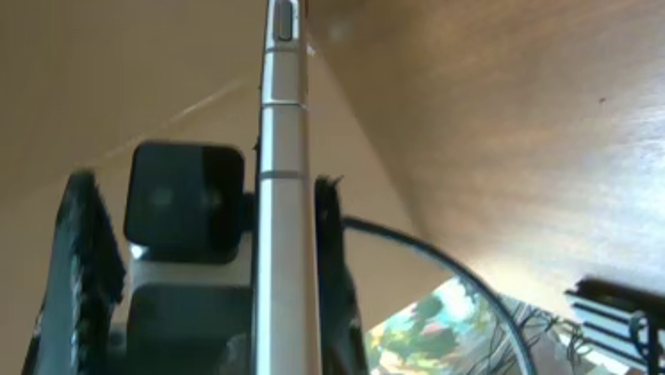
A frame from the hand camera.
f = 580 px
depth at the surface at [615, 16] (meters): 0.339
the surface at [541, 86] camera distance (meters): 0.436
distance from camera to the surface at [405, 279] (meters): 0.871
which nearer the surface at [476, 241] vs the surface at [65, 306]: surface at [65, 306]
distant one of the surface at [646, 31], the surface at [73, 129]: surface at [73, 129]
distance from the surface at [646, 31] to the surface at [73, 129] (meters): 0.703
